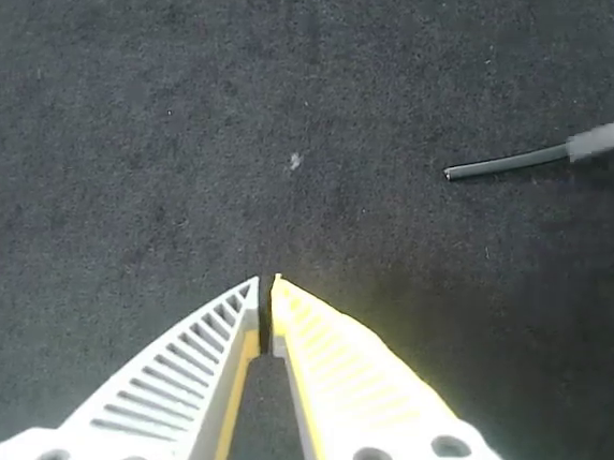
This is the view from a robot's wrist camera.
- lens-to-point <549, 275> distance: 6.8 inches
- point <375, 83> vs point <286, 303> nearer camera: point <286, 303>
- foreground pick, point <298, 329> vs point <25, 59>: point <298, 329>
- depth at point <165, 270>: 7.2 inches
